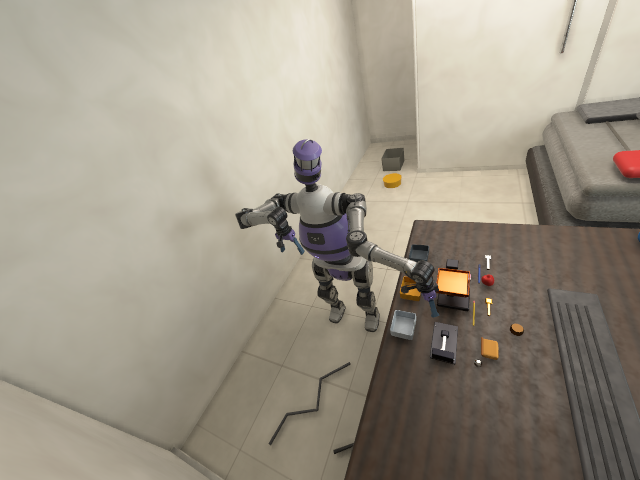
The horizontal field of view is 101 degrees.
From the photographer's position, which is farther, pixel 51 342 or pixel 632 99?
pixel 632 99

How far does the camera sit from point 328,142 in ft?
11.905

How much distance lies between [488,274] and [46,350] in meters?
2.153

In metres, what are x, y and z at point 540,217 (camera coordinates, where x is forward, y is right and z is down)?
(2.460, 2.033, -0.207)

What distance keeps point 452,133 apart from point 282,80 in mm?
2215

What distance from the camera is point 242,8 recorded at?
6.995ft

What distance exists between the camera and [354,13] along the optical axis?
399.4cm

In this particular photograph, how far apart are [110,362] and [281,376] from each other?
1.163m

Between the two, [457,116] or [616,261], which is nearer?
[616,261]

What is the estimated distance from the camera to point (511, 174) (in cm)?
334.8

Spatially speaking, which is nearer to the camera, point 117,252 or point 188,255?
point 117,252

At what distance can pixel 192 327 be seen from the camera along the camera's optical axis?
6.399 feet

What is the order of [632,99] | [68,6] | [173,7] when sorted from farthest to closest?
[632,99] → [173,7] → [68,6]

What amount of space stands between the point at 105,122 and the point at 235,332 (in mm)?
1754

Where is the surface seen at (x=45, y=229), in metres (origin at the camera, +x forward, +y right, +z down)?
(1.219, -1.253, -0.048)

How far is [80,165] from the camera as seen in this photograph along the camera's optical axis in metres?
1.312

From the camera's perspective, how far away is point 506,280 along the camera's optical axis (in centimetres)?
133.1

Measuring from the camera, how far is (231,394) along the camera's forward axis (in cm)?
215.0

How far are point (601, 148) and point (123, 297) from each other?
3711mm

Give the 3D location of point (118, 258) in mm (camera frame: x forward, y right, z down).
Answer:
(1490, -1125, 103)

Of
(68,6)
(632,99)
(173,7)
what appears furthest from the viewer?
(632,99)

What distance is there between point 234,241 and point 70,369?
1232mm

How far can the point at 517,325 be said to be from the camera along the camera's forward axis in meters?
1.134
